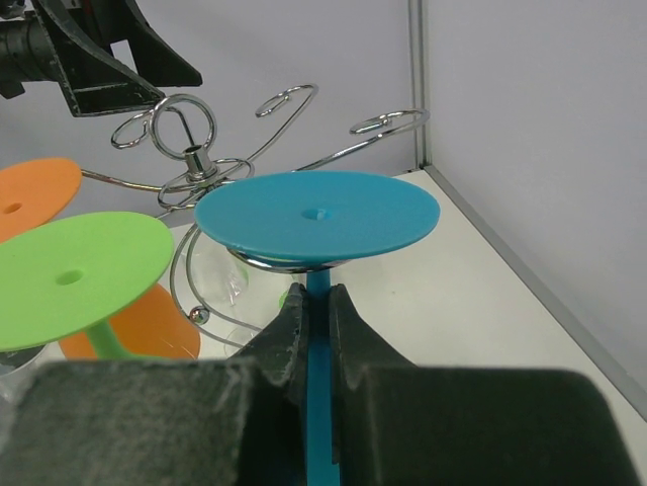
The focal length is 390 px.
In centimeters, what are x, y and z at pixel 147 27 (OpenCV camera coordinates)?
(-19.7, -24.1, 43.1)

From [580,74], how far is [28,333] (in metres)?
0.502

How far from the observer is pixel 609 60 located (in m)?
0.369

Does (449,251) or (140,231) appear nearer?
(140,231)

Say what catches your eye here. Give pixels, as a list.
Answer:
- upside-down blue wine glass [316,215]

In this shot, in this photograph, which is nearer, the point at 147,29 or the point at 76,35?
the point at 76,35

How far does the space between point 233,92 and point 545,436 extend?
85.3 cm

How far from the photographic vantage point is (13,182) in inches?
8.42

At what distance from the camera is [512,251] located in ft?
2.030

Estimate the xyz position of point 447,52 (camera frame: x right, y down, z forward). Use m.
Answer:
(0.217, -0.343, 0.692)

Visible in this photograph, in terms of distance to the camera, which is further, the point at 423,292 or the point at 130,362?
the point at 423,292

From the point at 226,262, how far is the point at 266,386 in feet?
1.452

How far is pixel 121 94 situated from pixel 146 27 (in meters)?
0.120

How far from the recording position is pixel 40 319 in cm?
12.2

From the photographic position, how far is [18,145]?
0.785 m

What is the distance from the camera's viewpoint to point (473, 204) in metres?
0.730

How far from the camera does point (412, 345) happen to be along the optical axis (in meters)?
0.499

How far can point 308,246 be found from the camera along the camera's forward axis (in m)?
0.105
